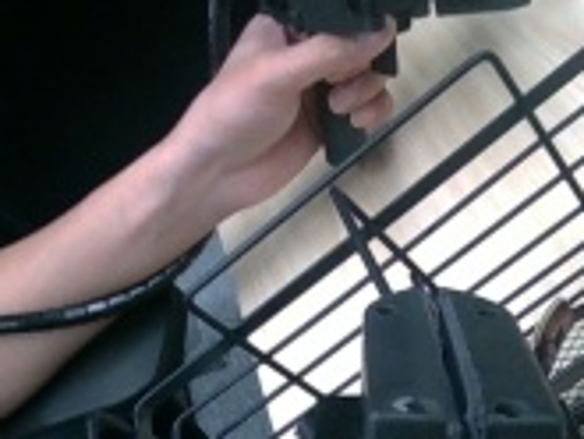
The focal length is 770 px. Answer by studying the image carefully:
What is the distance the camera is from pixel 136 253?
1.371 feet

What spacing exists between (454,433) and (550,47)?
0.367 metres

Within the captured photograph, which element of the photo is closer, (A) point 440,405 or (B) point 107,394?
(A) point 440,405

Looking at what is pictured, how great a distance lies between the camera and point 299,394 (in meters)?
0.384

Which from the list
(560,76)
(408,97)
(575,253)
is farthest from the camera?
(408,97)

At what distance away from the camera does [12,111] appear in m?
1.229

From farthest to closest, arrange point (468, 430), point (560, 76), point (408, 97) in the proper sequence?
point (408, 97)
point (560, 76)
point (468, 430)

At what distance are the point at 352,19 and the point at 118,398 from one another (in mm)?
231

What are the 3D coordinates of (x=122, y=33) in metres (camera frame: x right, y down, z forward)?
(-0.244, -0.268, 1.178)

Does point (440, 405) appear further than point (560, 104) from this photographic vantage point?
No

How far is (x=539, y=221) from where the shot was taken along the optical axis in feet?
1.142

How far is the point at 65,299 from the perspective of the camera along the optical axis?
42.5cm

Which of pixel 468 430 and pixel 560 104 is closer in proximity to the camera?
pixel 468 430

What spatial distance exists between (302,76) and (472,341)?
0.285m

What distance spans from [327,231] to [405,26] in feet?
0.418

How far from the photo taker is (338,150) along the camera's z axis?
411 millimetres

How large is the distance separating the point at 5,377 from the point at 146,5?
0.815 meters

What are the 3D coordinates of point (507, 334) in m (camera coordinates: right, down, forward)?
(0.027, 0.014, 0.093)

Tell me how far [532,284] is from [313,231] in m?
0.171

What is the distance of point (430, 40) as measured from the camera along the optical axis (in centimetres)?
47.1

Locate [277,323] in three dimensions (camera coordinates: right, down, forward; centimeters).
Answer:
(-0.7, 5.8, 42.5)

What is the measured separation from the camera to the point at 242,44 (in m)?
0.391

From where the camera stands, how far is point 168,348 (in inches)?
16.83
